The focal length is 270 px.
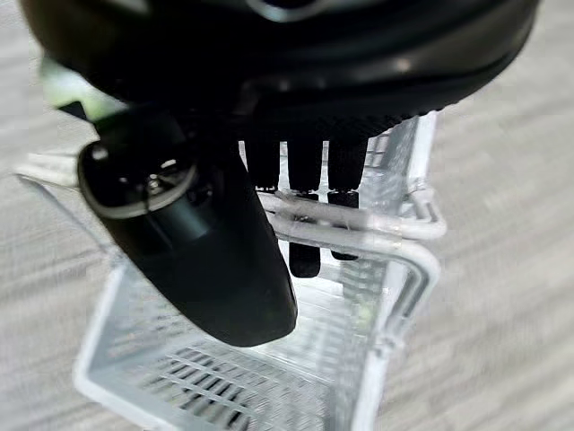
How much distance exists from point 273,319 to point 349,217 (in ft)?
0.142

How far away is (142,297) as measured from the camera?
31.1cm

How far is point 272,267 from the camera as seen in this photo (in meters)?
0.077

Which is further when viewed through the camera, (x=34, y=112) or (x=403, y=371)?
(x=34, y=112)

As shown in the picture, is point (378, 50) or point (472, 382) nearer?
point (378, 50)

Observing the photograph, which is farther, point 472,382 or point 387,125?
point 472,382

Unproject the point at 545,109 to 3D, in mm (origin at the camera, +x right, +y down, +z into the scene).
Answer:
(847, -377, 868)

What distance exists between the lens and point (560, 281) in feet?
2.116

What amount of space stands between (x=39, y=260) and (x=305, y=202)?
2.741 ft

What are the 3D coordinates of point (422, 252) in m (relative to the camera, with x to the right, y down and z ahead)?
(0.050, 0.010, 0.098)

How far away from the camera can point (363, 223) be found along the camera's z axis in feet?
0.311

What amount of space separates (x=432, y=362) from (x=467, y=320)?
0.129 metres

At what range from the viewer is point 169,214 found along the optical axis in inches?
2.08

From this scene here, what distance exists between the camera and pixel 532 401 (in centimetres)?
55.2

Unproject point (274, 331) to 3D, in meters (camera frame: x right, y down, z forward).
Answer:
(-0.004, 0.037, 0.092)

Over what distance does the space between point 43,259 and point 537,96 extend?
1541mm

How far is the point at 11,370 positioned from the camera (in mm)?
565

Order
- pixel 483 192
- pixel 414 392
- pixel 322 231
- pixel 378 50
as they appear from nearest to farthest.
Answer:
pixel 378 50
pixel 322 231
pixel 414 392
pixel 483 192

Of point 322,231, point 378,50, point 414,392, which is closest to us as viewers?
point 378,50

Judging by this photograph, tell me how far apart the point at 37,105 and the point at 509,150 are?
57.52 inches

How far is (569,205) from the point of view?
0.726 meters

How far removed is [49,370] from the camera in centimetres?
56.9

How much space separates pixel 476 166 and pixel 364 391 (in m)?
0.784
